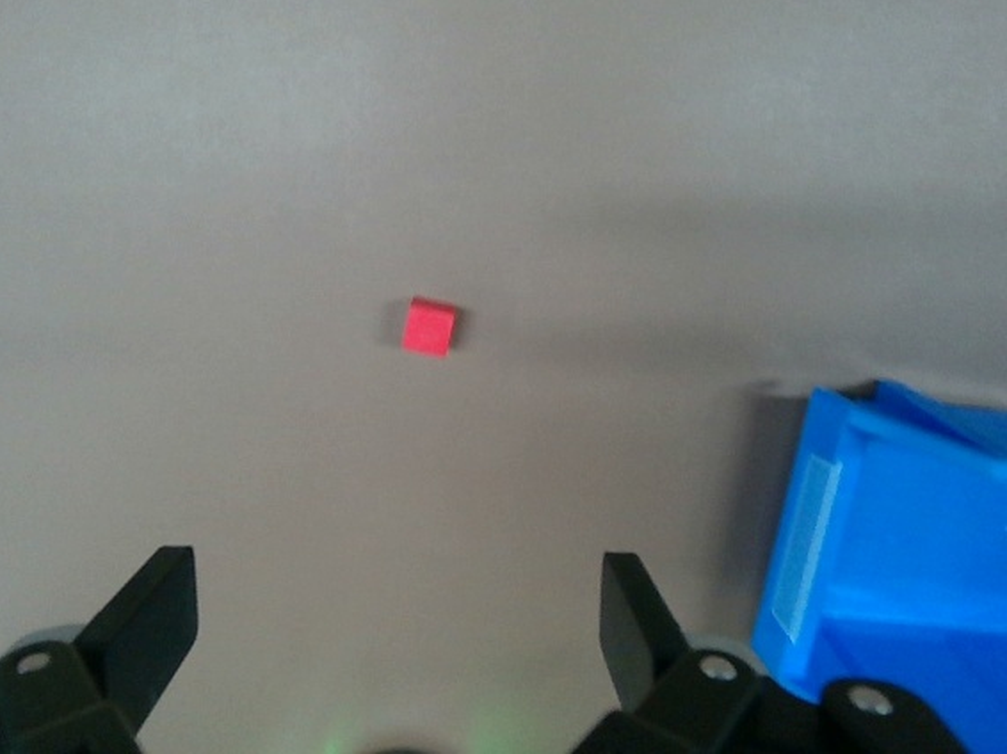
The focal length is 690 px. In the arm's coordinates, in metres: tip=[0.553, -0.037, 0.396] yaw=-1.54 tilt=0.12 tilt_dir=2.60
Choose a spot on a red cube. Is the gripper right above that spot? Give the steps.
Red cube: pixel (427, 335)
Going straight down, the gripper lands at: (462, 318)
Error right in the image ≈ -0.025 m
Error up in the image ≈ -0.007 m
Image right, in the arm's axes = (cos(yaw), sin(yaw)) = (cos(-1.54), sin(-1.54)) = (0.031, -1.000)
Image up, in the arm's axes = (-sin(yaw), cos(yaw)) = (1.000, 0.031)
Move = error right · image right + error up · image up = -0.025 · (0.031, -1.000) + (-0.007) · (1.000, 0.031) = (-0.008, 0.025) m
Target = tip + move = (0.553, -0.037) + (-0.008, 0.025) = (0.545, -0.012) m
Length of the move = √((-0.008)² + 0.025²) = 0.026 m
Lined up (within 0.02 m)? 0.026 ≥ 0.02, so no
